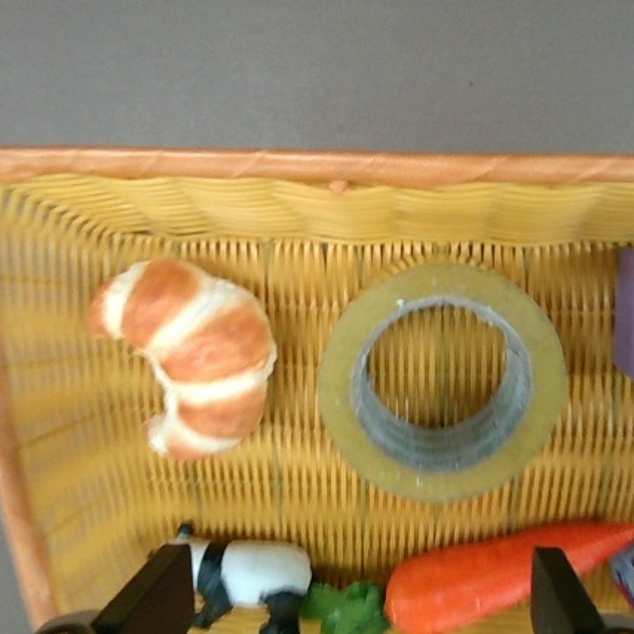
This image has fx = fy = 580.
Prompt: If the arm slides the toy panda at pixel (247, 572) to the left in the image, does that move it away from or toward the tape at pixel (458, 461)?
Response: away from

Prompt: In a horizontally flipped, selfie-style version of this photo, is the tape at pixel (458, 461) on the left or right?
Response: left

